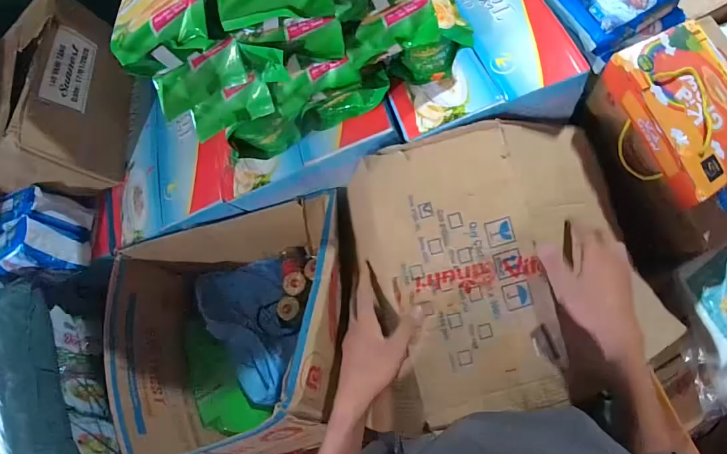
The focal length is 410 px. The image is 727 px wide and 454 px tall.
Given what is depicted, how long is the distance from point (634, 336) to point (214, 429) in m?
0.77

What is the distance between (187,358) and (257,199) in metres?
0.40

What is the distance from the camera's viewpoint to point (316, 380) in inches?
20.15

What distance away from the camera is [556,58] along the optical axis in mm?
494

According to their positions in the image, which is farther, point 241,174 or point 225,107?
point 241,174

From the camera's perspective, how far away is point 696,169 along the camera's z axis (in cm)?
40.8

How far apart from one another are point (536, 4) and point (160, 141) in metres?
0.69

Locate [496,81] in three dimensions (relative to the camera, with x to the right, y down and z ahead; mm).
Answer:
(182, -201, 517)

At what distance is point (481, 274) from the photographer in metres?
0.49

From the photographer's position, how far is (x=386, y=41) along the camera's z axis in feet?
1.35

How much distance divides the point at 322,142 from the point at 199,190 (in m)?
0.22

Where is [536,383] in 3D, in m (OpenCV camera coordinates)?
(0.203, 0.204, 0.451)

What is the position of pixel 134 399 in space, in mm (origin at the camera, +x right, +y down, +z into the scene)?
(-416, 317, 596)

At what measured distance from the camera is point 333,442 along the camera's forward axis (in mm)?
435

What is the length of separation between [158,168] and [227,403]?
472 millimetres

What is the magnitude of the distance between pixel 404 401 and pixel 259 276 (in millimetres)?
460

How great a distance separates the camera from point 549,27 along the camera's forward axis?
1.650ft

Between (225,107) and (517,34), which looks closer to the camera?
(225,107)

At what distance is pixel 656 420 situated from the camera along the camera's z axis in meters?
0.34

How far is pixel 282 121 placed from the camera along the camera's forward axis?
1.782 ft
